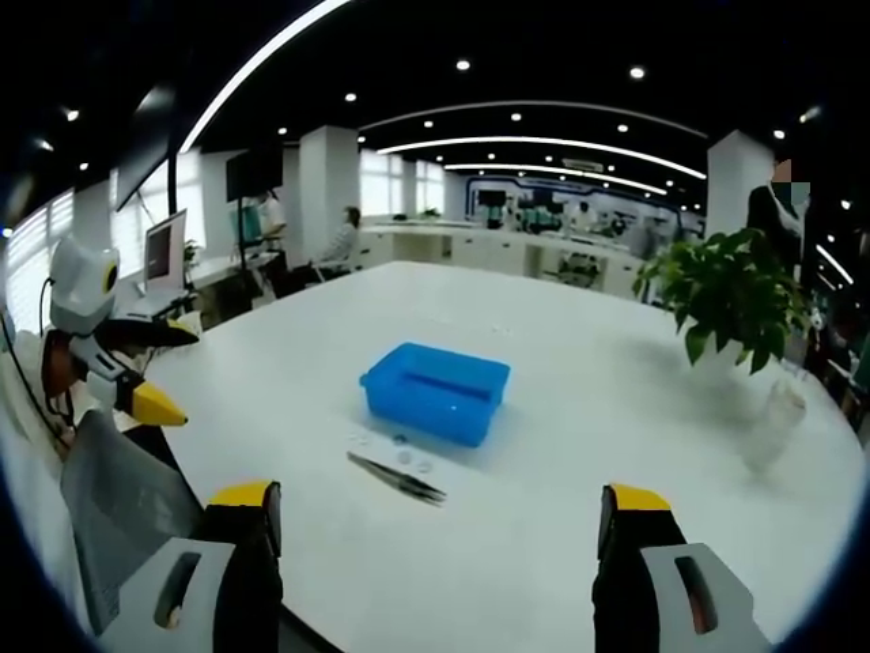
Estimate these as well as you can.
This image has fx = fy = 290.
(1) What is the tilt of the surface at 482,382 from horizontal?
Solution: 80°.
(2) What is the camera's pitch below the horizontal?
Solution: 24°.
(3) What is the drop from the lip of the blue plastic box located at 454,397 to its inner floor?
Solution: 5cm.
